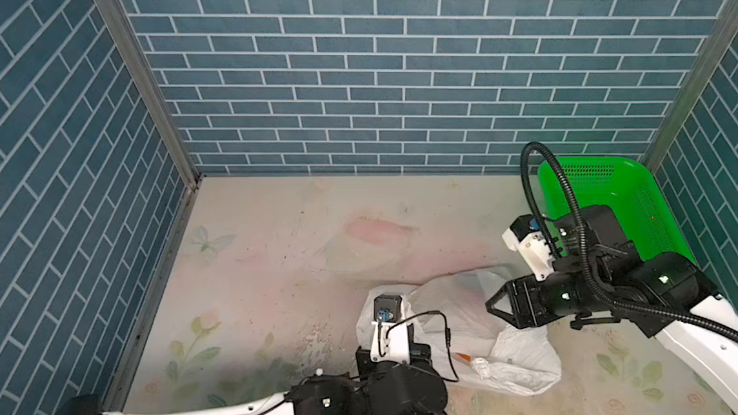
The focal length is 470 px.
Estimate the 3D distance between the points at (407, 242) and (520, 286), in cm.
51.2
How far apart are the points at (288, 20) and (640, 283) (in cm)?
81.1
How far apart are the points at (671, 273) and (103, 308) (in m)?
0.952
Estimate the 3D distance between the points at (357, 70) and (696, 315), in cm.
80.9
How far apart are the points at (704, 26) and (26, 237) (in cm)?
127.9
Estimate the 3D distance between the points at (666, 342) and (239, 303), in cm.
81.1
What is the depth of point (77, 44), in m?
0.847
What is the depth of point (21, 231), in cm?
70.8
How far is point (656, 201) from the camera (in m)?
1.084
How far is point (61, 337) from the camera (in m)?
0.792
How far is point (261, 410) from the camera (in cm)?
48.3
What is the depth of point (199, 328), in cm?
97.0
